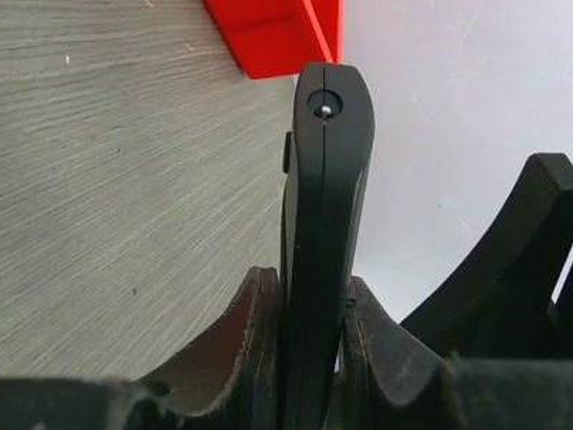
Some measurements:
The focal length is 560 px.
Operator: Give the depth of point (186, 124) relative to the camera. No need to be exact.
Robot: 36 cm
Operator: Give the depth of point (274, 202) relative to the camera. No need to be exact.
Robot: 50 cm
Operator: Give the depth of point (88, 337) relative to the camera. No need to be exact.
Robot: 25 cm
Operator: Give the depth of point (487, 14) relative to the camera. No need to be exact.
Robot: 59 cm
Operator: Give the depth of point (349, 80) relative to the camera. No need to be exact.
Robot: 9 cm
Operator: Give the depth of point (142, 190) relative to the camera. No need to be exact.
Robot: 31 cm
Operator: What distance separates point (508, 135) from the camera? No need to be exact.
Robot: 63 cm
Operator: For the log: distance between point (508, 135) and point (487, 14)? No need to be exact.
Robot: 14 cm
